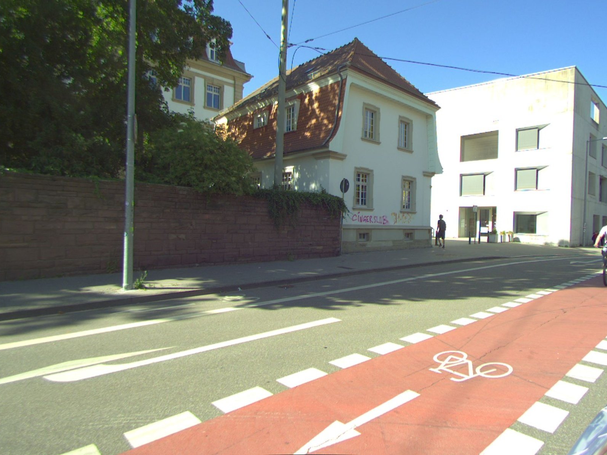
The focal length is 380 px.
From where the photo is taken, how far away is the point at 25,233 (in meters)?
8.79

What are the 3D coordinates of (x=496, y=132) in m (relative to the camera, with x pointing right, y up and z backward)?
(18.06, 8.51, -34.73)

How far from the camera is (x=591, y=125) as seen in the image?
3149 centimetres

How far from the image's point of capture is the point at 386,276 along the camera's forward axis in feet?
36.6

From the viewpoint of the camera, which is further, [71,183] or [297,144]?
[297,144]

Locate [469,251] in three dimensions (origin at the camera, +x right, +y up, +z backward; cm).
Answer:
(861, -122, -1933)

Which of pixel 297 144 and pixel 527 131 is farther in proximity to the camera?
pixel 527 131

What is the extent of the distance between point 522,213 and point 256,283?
34.9 m

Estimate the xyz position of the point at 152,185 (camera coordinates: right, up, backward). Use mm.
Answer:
(-4211, 1116, -10587)

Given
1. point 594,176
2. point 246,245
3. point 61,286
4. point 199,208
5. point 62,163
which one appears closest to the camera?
point 61,286

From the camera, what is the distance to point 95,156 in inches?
414

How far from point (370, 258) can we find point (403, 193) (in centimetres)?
655

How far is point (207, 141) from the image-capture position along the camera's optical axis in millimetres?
11408

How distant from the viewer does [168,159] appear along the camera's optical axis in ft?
37.4

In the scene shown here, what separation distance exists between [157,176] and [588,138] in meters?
34.9

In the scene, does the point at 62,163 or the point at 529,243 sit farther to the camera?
the point at 529,243

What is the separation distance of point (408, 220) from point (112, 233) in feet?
49.5

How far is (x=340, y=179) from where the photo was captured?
664 inches

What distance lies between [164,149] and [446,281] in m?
9.22

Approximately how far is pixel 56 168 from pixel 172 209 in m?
2.93

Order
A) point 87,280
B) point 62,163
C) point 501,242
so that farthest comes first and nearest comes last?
1. point 501,242
2. point 62,163
3. point 87,280

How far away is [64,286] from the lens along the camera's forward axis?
8075 millimetres

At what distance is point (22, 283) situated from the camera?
8182 millimetres
